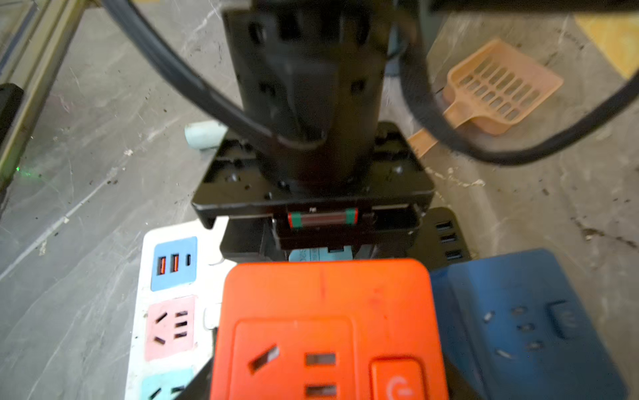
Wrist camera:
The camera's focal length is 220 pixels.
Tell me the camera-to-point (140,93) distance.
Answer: about 286 mm
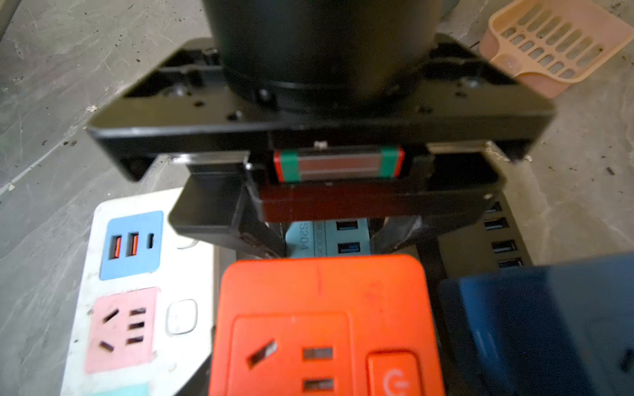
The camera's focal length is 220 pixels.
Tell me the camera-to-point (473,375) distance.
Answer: about 91 mm
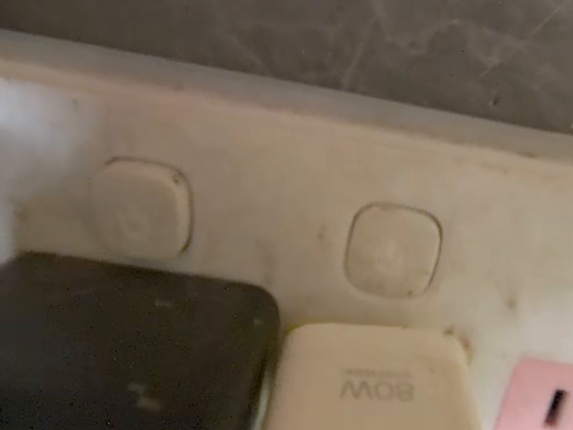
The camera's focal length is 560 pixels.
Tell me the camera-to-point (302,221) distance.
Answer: about 92 mm
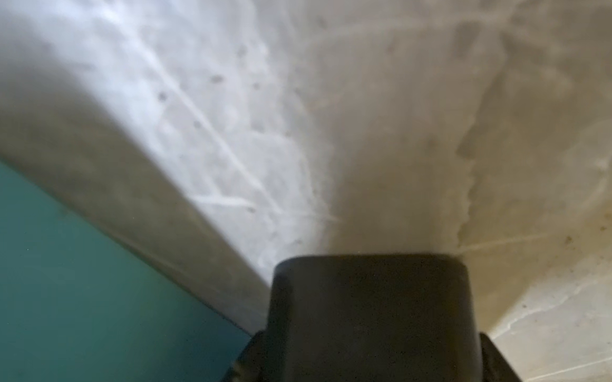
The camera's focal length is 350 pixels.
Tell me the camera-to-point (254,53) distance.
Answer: about 42 mm
